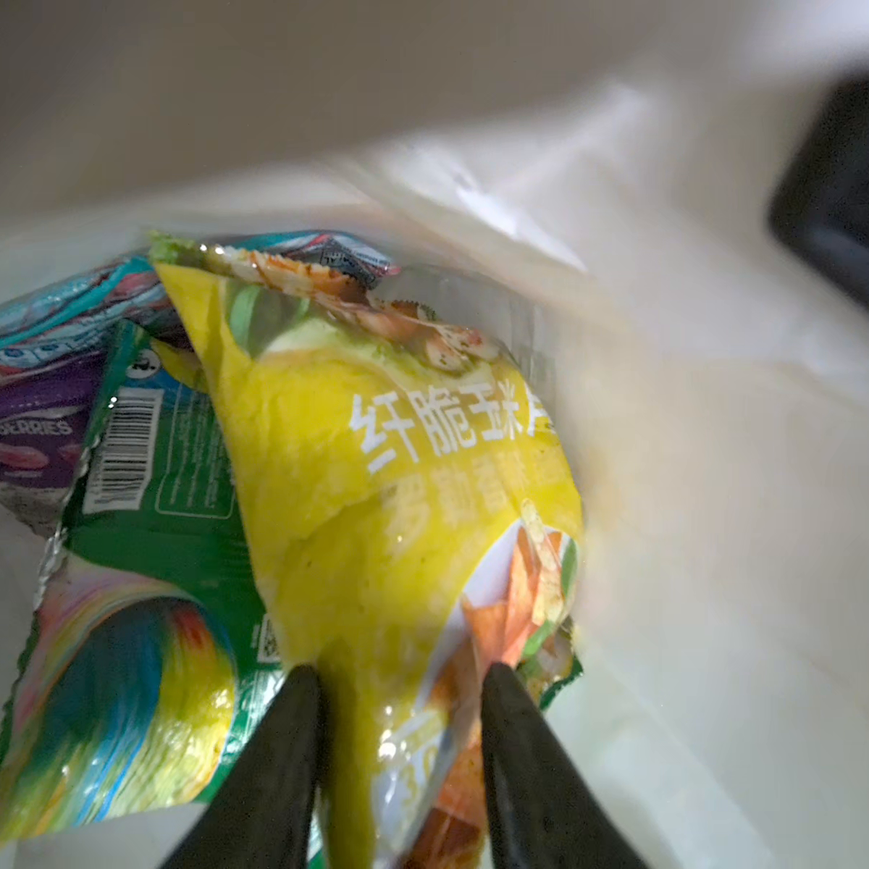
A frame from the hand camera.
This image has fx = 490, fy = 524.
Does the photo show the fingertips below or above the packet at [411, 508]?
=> Below
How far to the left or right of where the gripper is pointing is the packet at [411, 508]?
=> Right: 0.004 m
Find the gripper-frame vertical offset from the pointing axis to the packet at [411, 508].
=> Up: 0.031 m
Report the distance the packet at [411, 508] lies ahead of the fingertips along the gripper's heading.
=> Around 0.014 m
